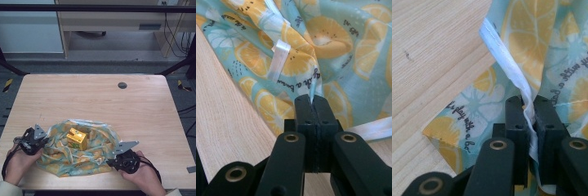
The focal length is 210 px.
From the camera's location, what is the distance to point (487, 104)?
0.342 ft

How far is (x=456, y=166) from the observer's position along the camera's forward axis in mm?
102

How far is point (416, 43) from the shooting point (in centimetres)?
18.2

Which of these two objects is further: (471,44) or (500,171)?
(471,44)

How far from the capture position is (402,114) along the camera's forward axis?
0.159 m

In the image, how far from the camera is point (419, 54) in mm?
176

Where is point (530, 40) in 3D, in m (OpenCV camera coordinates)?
(0.020, -0.028, 0.099)

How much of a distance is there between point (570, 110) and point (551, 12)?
5.0cm

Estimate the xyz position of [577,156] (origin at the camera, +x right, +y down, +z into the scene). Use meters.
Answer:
(0.027, 0.019, 0.062)

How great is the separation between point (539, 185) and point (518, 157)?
0.016 metres

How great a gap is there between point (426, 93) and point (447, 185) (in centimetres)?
11.2

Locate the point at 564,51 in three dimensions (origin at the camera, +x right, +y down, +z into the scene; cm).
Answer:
(4.2, -2.6, 11.3)

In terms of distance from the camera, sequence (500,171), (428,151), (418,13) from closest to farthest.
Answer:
1. (500,171)
2. (428,151)
3. (418,13)

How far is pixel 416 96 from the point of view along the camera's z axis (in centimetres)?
16.1

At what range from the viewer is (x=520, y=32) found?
0.099 metres

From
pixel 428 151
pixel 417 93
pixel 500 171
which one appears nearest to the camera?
pixel 500 171

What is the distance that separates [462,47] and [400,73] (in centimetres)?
5.7

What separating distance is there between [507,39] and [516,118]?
4.0cm

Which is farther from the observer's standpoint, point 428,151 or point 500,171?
point 428,151

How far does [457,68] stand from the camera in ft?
0.524

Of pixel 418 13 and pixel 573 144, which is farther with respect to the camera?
pixel 418 13

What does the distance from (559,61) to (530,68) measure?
0.080ft

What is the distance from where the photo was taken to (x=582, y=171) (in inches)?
2.18
